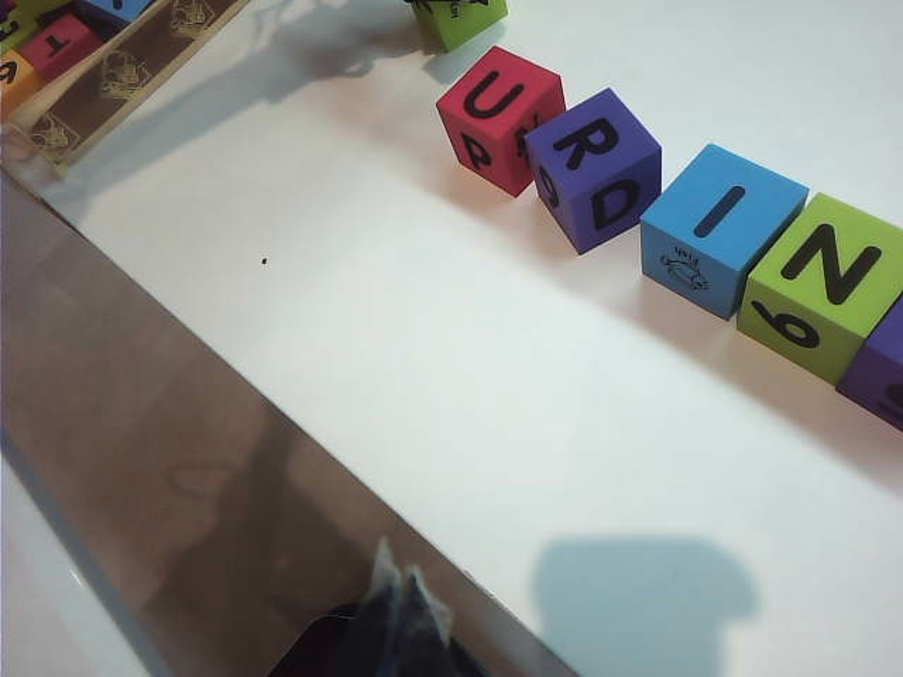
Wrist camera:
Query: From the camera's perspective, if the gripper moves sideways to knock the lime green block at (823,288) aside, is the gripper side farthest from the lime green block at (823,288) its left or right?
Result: Left
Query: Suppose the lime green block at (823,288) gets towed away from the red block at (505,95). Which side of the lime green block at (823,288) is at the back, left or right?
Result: Left
